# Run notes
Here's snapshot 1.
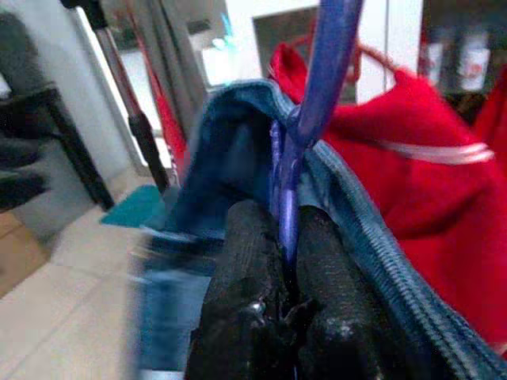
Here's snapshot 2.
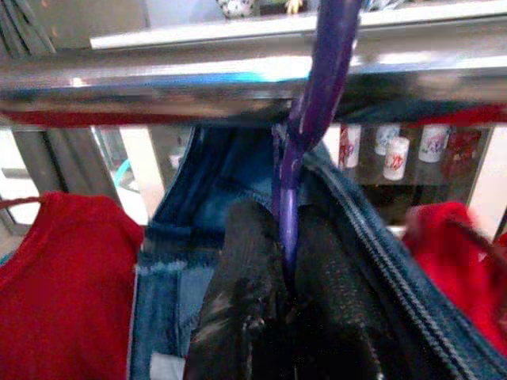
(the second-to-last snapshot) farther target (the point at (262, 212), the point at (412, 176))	The point at (412, 176)
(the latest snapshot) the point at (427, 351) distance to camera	7.2 centimetres
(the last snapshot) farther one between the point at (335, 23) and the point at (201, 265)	The point at (201, 265)
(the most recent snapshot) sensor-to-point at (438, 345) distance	7.1 centimetres
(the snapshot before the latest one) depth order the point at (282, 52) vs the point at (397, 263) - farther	The point at (282, 52)
